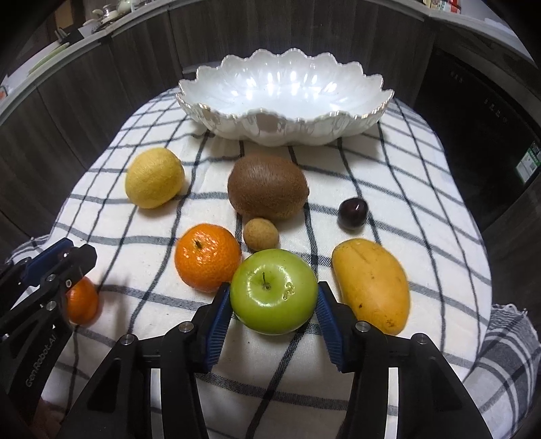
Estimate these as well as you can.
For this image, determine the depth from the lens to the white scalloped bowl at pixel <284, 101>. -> 27.7cm
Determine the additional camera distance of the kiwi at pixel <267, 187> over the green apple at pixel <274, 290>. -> 4.6cm
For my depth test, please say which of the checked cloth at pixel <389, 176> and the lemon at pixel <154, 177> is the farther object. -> the checked cloth
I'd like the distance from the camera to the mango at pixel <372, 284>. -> 11.4cm
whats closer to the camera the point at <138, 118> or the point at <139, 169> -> the point at <139, 169>
